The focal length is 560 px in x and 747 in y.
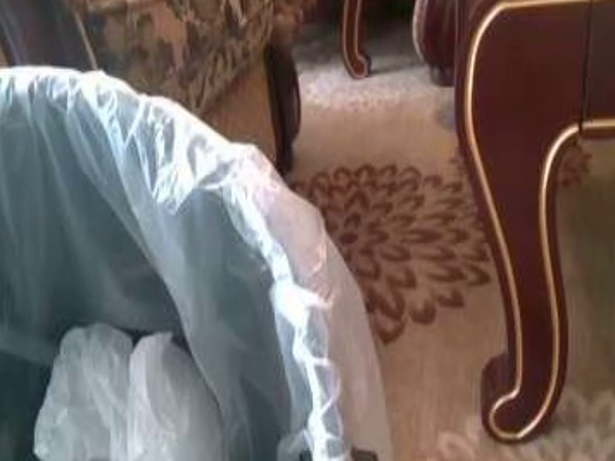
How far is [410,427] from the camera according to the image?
72.8 centimetres

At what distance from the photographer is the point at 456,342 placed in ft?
2.75

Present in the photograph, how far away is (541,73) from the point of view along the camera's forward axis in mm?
536

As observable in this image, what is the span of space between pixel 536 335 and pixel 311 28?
1.61 metres

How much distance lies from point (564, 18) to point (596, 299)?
46.0cm

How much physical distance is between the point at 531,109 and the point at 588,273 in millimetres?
452

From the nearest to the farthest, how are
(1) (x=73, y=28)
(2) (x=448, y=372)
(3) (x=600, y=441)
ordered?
(1) (x=73, y=28) → (3) (x=600, y=441) → (2) (x=448, y=372)

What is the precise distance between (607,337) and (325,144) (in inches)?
33.20

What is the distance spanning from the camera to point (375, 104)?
164.8 cm

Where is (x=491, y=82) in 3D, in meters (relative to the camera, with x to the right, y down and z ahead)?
(0.177, -0.107, 0.548)

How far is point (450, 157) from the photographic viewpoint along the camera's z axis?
1.32m

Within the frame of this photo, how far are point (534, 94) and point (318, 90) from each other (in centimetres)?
129.1

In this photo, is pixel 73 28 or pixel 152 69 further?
pixel 152 69

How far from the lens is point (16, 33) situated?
0.52 m

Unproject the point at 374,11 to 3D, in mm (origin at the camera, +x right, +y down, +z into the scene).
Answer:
(216, -534, 1867)

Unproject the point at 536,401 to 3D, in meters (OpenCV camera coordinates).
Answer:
(0.272, 0.153, 0.656)

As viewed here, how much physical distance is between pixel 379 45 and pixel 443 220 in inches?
41.83

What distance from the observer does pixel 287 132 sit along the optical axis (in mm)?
1386

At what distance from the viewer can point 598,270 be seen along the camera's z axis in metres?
0.91

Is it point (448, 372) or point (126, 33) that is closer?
point (126, 33)

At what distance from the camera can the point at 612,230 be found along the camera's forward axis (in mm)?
992

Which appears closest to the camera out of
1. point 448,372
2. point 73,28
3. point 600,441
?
point 73,28
